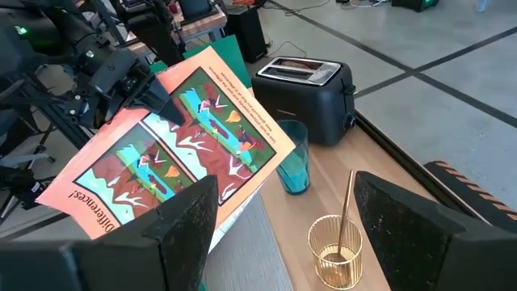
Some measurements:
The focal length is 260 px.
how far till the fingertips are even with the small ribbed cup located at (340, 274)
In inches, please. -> Around 8.7 inches.
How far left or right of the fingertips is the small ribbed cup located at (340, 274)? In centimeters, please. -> Right: 12.1 centimeters.
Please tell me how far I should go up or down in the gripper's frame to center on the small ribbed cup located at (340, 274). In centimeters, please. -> Down: 28.0 centimeters.
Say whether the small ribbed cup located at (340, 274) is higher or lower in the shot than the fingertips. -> Lower.
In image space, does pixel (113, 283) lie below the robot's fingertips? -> Yes.
